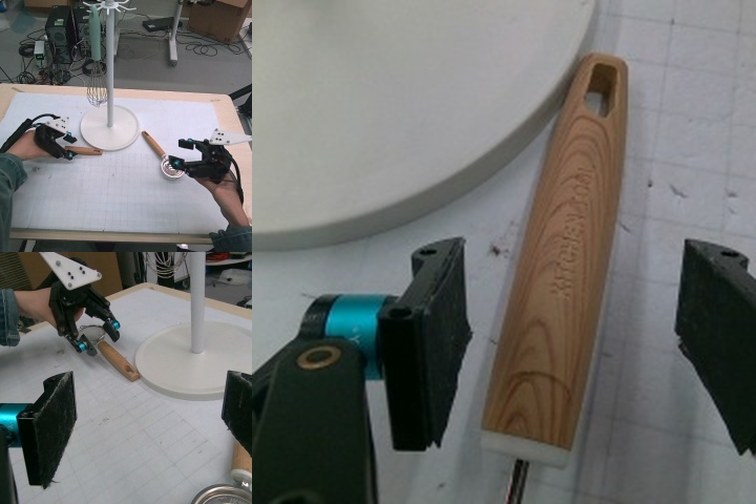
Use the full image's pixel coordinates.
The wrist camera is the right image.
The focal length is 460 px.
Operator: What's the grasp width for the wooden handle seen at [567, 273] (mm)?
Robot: Best guess: 23 mm.
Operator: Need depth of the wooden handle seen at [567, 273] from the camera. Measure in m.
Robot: Maybe 0.112 m.
